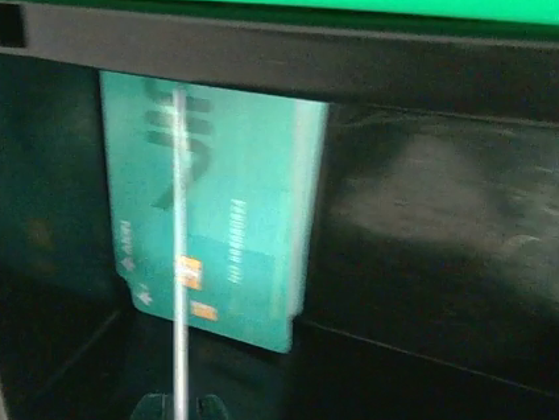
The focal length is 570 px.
Quick one: depth of pixel (295,151)? Round it.
About 0.15 m.
Estimate how far from the lens pixel (396,152) is. Round it.
Roughly 0.16 m.
From this vantage point, how far off is pixel (419,415)? Round it.
I'd estimate 0.16 m.
From where this photo was taken, how far away is pixel (500,238)? Round it.
Close to 0.16 m.
How far does pixel (59,206) lie from the point of view of this shot? Round it.
Around 0.15 m.
How far into the scene is pixel (319,134), counting from the camera? Round it.
The depth is 0.15 m.
